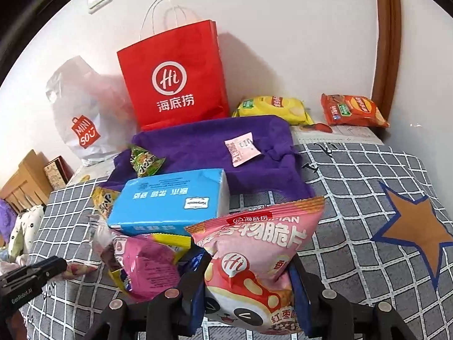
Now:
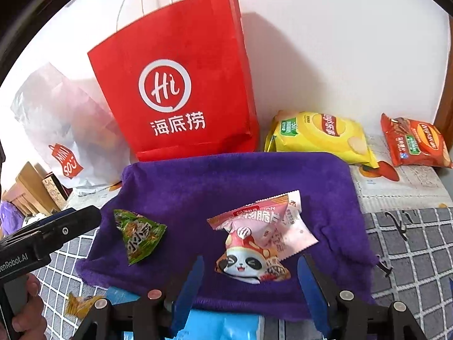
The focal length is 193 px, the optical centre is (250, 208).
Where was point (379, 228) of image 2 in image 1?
[308, 150]
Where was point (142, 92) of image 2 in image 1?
[154, 82]
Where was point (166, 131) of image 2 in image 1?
[167, 108]
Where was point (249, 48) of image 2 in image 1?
[222, 55]
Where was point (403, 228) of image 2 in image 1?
[329, 151]
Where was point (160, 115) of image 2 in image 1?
[165, 97]
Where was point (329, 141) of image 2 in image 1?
[275, 110]
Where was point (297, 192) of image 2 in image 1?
[250, 133]
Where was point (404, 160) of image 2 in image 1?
[337, 120]
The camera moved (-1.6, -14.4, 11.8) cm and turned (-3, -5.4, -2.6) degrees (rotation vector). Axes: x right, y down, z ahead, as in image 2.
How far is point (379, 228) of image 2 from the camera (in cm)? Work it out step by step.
Same point in image 1: (308, 150)
Lens distortion: too large to triangulate
Depth ≈ 20.1 cm
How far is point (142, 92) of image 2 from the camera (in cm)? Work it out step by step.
Same point in image 1: (154, 82)
Lens distortion: too large to triangulate
Depth ≈ 21.1 cm
